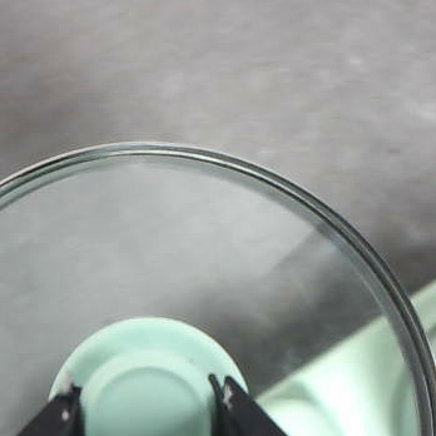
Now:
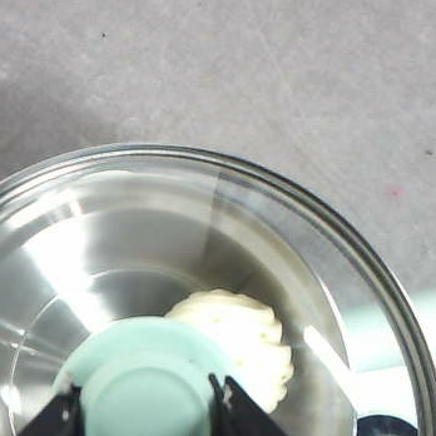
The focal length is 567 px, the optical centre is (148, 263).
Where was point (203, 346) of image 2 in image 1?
moved
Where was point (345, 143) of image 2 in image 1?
out of view
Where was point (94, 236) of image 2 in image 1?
out of view
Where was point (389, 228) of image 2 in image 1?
out of view
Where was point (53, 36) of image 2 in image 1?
out of view
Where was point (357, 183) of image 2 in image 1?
out of view
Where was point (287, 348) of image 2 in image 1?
out of view
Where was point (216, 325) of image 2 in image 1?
out of view
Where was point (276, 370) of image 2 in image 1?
out of view
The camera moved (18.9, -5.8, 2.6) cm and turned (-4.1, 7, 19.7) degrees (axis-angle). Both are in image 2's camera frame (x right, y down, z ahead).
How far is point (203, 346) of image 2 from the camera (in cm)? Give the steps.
In image 1: it moved, so can't triangulate
Depth by eye ≈ 11.9 cm
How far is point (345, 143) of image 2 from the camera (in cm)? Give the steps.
In image 1: out of view, so can't triangulate
Depth by eye ≈ 37.7 cm
